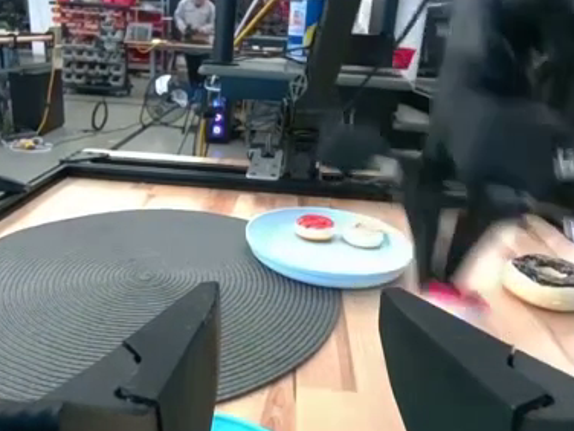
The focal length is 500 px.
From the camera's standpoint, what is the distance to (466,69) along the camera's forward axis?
301 millimetres

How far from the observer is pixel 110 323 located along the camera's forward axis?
38.4cm

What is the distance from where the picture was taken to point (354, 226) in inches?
23.12

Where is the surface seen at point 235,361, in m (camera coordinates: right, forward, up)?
(-0.038, 0.358, -0.106)

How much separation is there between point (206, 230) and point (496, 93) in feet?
1.20

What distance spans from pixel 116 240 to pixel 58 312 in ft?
0.47

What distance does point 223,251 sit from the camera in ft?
1.72

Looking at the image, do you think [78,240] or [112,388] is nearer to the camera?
[112,388]

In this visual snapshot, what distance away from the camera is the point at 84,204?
618 mm

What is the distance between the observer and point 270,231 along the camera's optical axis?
0.56 m

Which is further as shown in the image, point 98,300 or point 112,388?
point 98,300

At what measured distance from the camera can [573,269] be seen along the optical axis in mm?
512

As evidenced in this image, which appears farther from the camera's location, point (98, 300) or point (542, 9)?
point (98, 300)

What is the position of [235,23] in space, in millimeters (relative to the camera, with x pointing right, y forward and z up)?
(-82, 784, 304)

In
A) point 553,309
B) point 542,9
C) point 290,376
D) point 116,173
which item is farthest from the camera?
point 116,173

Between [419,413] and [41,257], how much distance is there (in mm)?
460

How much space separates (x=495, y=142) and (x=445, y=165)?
3.3 cm

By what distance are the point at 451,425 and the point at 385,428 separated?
261 millimetres

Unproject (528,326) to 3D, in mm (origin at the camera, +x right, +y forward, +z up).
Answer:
(216, 450, -99)

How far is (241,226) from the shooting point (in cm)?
59.2

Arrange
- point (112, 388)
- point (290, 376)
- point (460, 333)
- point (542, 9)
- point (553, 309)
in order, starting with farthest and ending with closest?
point (553, 309), point (290, 376), point (542, 9), point (460, 333), point (112, 388)

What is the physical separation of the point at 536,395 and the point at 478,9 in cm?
29.3

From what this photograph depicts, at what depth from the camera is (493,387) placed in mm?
68
